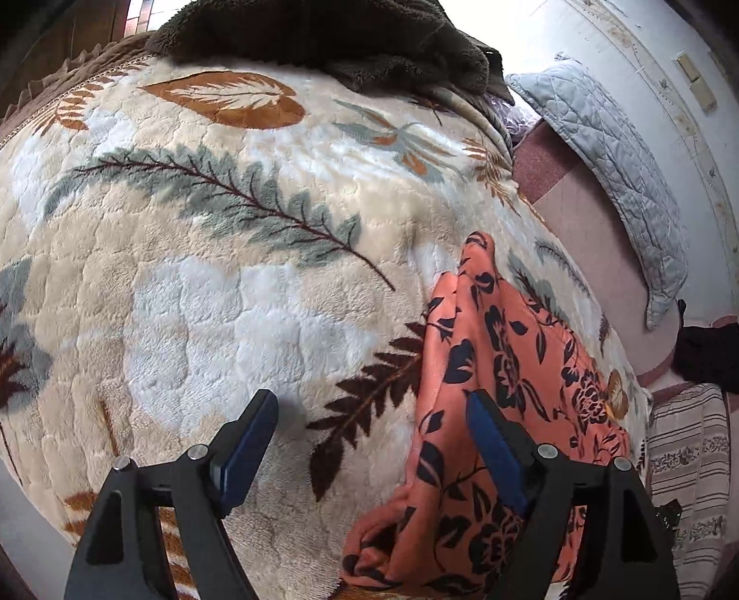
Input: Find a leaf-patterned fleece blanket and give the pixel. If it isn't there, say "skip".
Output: (x=229, y=299)
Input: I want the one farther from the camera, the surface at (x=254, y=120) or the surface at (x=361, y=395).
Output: The surface at (x=254, y=120).
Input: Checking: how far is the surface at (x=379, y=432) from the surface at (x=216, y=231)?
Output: Roughly 0.143 meters.
